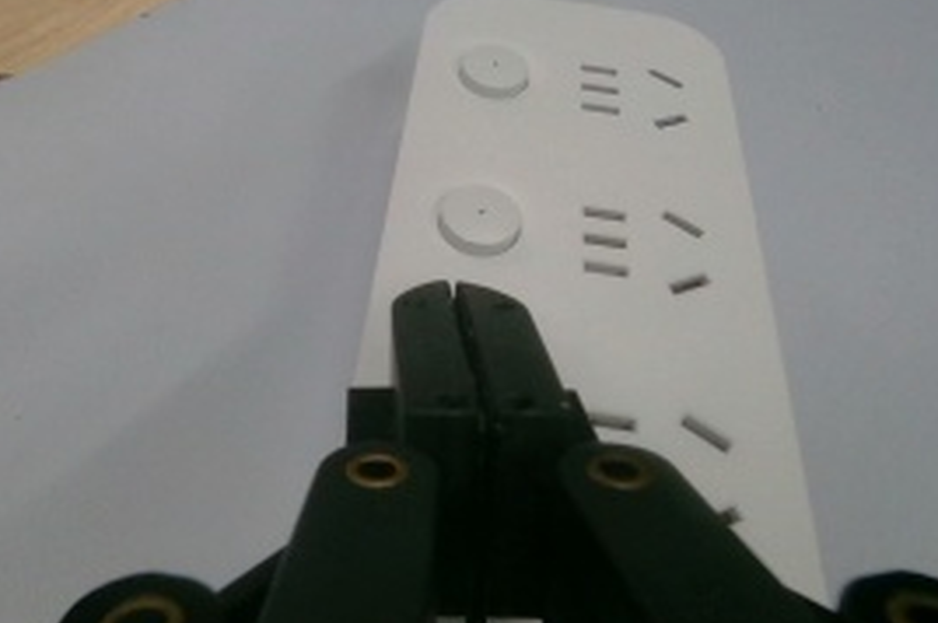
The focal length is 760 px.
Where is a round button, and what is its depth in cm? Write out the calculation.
Location: (481, 222)
Opposite edges: (439, 220), (519, 220)
Size in the image = 519 - 439 = 80 px
Actual size ≈ 1.4 cm
Depth = focal length · actual size / size in the image = 760 · 1.4 / 80 = 13.3 cm
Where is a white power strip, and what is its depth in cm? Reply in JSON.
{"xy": [572, 194], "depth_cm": 13.8}
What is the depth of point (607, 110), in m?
0.15
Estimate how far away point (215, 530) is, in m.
0.13
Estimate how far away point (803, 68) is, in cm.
21.5
